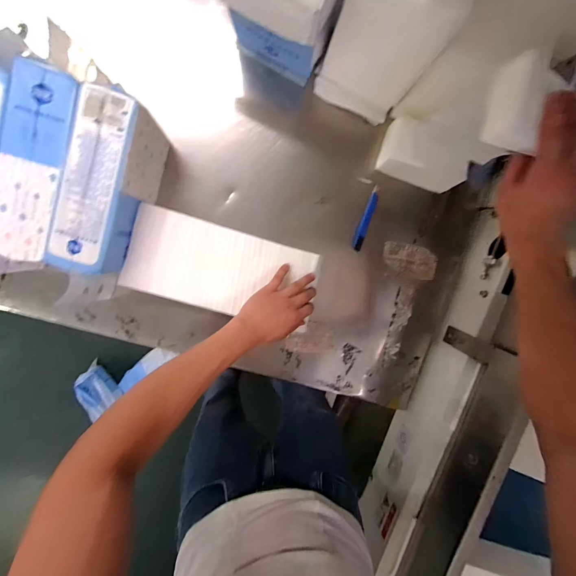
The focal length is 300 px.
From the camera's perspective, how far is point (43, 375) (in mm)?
1624

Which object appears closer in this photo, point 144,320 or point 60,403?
point 144,320

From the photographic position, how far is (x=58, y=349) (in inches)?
64.39

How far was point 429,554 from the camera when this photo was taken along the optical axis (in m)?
0.60

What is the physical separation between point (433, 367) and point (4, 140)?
0.89 m

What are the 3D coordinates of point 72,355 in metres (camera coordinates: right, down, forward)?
(-1.221, 0.382, 1.712)

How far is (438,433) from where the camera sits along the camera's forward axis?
650mm

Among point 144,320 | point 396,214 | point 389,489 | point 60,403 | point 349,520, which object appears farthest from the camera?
point 60,403

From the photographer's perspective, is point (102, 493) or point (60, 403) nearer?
point (102, 493)

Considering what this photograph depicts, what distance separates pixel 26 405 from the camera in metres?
1.61

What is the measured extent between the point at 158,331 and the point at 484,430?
2.209ft

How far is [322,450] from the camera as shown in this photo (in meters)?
0.73

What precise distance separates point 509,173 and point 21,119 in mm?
667

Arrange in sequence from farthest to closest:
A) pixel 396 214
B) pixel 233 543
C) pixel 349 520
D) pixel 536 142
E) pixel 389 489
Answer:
pixel 396 214 → pixel 389 489 → pixel 349 520 → pixel 233 543 → pixel 536 142

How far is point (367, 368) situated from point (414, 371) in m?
0.11

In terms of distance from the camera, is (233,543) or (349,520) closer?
(233,543)

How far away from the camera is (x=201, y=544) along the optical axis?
443 mm

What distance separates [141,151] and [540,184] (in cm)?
55.7

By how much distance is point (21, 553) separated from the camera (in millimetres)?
244

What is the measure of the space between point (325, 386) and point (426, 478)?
28.3 centimetres

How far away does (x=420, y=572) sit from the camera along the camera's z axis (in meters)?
0.60

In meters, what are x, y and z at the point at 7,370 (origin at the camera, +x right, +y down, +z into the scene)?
(-1.390, 0.410, 1.497)

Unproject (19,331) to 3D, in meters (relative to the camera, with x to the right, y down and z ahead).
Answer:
(-1.273, 0.207, 1.432)
